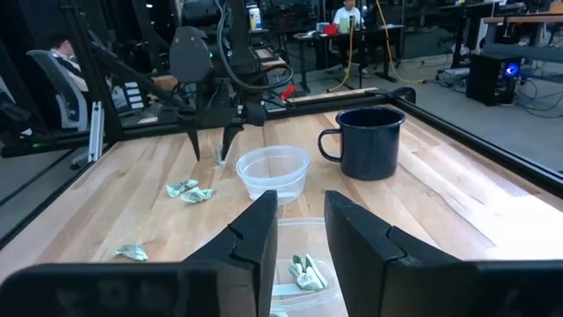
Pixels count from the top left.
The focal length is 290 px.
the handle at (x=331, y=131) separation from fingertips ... 36.0 cm
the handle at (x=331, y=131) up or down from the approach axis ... Down
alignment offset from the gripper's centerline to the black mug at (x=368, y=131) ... Right 11.1 cm / down 5.0 cm
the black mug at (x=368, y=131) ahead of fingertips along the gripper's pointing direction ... 29.2 cm
